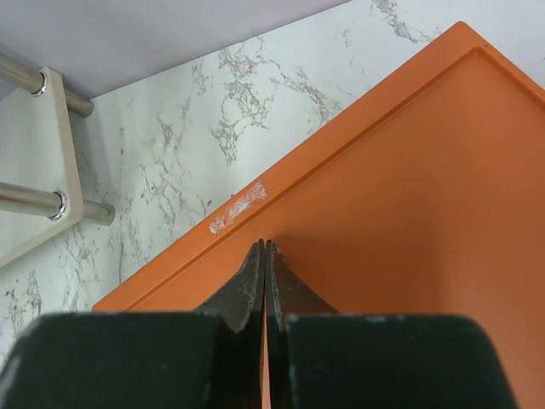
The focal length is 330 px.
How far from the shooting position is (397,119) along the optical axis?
0.15 meters

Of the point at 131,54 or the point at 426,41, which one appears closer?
the point at 426,41

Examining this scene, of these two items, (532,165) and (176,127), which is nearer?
(532,165)

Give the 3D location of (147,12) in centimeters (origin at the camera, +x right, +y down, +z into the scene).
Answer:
(-12.1, -18.9, 32.4)

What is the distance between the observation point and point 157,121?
1.284 feet

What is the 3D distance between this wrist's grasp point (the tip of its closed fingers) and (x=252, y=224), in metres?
0.02

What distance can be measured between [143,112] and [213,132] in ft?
0.36

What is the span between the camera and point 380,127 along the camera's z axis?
6.06 inches

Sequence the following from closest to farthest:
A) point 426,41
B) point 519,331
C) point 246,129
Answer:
point 519,331 < point 426,41 < point 246,129

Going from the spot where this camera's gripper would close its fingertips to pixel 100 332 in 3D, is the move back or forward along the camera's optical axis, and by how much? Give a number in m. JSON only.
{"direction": "back", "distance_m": 0.116}

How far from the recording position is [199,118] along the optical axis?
36.8 cm

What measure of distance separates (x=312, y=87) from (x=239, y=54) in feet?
0.32

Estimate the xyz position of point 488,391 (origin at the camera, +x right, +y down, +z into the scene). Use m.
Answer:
(0.020, 0.017, 0.030)

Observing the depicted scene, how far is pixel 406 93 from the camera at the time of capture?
0.490 feet

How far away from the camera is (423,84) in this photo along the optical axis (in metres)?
0.15

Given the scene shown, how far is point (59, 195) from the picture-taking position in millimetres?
338

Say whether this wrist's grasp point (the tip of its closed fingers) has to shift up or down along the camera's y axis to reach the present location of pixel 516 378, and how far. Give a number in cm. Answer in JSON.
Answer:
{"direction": "down", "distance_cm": 4.3}

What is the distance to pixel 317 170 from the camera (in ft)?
0.53

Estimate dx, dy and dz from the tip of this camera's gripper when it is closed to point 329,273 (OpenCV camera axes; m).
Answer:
(0.029, 0.010, 0.001)

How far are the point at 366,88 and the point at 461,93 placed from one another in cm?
16.8

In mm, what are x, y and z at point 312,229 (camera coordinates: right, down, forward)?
(20, 11, 156)

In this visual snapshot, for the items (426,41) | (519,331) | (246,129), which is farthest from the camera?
(246,129)

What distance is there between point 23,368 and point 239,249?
0.14m

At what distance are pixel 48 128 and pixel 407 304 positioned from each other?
1.314 ft

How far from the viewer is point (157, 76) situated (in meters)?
0.40

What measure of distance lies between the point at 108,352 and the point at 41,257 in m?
0.49

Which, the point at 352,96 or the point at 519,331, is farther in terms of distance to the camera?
the point at 352,96
